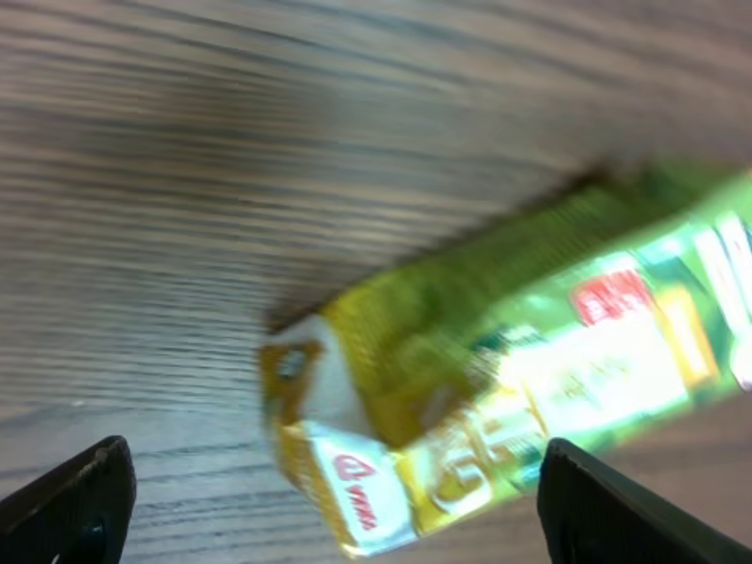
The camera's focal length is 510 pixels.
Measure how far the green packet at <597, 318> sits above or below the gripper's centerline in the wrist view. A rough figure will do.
Up 0.01 m.

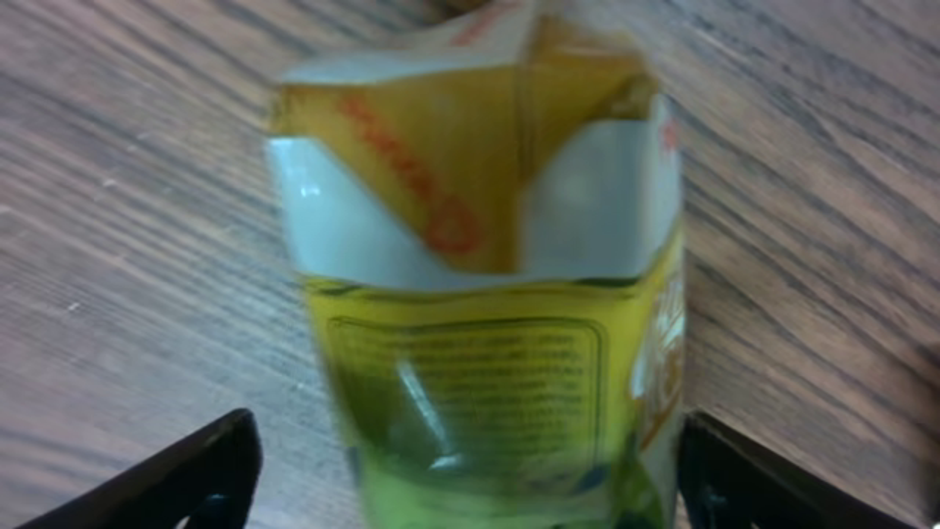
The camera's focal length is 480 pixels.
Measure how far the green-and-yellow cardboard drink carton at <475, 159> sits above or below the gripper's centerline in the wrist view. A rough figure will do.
Up 0.06 m.

